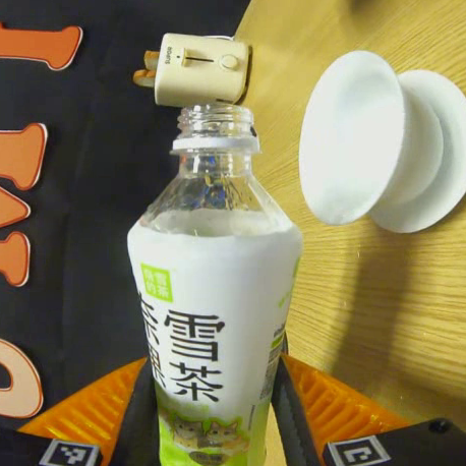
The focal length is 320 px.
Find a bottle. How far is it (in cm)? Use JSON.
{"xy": [215, 242], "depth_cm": 8.5}
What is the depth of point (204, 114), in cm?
9.7
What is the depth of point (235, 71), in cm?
49.0
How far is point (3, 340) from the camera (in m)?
0.496
